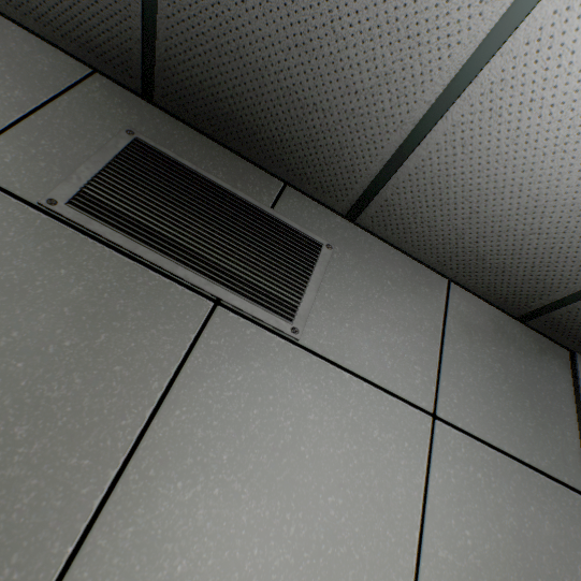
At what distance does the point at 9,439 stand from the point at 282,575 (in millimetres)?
779

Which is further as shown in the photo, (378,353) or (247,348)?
(378,353)

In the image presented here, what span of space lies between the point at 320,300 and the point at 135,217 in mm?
738

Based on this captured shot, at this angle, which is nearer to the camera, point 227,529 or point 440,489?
point 227,529

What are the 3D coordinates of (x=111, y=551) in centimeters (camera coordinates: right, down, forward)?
(-43, 62, 78)

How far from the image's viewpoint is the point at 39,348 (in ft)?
3.01

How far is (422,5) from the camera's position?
972mm

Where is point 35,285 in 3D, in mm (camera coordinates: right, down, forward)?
(-747, -14, 990)

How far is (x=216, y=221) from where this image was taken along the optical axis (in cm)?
133

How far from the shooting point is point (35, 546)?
0.74 meters

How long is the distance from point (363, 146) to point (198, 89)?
678 millimetres

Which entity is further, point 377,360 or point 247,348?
point 377,360

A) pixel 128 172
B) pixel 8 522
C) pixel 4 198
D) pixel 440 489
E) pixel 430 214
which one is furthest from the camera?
pixel 430 214

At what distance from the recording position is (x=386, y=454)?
1155 mm

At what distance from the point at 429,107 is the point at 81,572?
5.23 feet

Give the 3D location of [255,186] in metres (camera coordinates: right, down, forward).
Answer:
(-0.16, -0.45, 1.51)

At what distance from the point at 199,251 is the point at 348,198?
0.69 meters

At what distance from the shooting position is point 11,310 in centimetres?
94

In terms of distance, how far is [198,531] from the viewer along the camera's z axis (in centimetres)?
86

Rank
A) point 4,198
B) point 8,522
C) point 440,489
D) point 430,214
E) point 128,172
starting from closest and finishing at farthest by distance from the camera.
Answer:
1. point 8,522
2. point 4,198
3. point 440,489
4. point 128,172
5. point 430,214

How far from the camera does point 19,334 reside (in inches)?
36.1

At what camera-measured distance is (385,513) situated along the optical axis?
106cm

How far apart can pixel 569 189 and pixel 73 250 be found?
165 centimetres
